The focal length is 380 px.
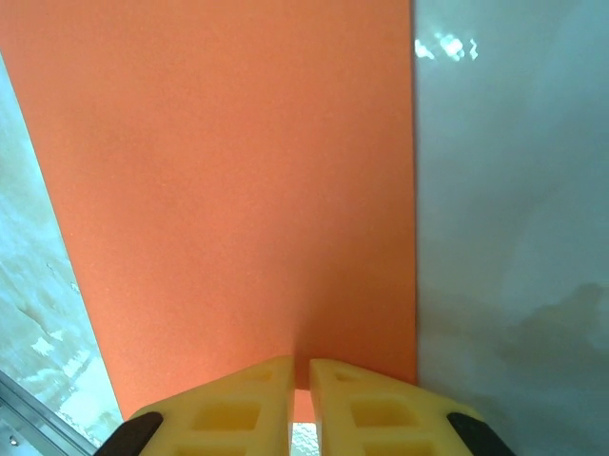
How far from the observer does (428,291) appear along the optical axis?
0.07 meters

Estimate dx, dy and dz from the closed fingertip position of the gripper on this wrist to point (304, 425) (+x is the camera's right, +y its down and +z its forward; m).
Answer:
(-0.001, 0.017, 0.007)

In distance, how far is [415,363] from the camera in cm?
7.5

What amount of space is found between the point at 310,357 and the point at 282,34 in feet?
0.23

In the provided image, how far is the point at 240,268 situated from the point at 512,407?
0.06m

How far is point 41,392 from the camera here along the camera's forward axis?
0.727 ft

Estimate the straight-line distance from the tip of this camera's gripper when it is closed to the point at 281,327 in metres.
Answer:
0.01

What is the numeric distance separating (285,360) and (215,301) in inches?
1.02

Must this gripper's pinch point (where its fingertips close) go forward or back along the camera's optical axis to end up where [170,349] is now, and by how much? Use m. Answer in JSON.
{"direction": "forward", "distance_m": 0.024}

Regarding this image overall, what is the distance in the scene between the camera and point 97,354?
155 millimetres

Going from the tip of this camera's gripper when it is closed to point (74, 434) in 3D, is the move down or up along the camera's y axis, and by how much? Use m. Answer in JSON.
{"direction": "down", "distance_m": 0.085}

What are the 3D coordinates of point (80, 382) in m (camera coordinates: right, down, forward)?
(-0.109, 0.073, 0.179)

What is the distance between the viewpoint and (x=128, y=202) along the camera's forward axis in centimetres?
10.1

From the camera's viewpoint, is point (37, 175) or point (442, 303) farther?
point (37, 175)

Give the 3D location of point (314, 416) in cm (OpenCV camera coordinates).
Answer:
(0.2, 4.7, 9.5)

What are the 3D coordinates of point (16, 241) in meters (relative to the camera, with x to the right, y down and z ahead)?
(-0.119, 0.004, 0.152)

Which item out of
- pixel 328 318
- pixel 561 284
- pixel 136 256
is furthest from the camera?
pixel 136 256

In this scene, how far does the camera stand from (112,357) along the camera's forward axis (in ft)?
0.46

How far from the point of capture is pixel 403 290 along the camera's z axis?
0.229 feet

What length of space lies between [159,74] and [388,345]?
74mm

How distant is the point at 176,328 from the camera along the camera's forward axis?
112mm

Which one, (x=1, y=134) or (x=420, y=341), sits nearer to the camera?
(x=420, y=341)

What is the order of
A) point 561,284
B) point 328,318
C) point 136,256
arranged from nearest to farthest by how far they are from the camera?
point 561,284
point 328,318
point 136,256

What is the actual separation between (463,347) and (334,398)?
2.5 centimetres

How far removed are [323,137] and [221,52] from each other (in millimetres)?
25

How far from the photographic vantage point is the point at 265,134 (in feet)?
0.24

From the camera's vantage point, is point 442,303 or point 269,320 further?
point 269,320
